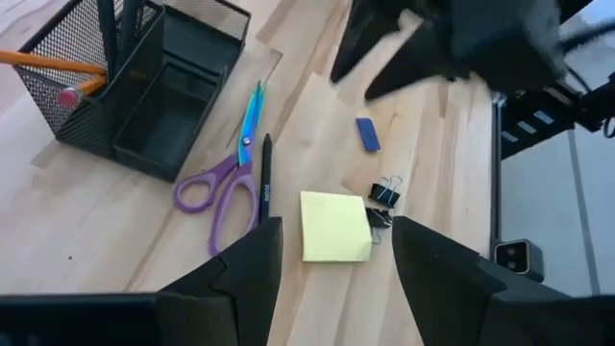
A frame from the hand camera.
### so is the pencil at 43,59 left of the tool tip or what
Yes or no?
yes

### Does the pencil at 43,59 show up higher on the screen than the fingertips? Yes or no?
Yes.

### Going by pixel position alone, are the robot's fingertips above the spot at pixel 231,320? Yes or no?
Yes.

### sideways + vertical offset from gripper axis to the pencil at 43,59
Move the gripper 187 millimeters left and 59 millimeters up.

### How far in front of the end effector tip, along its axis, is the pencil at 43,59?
Looks like 122 millimeters.

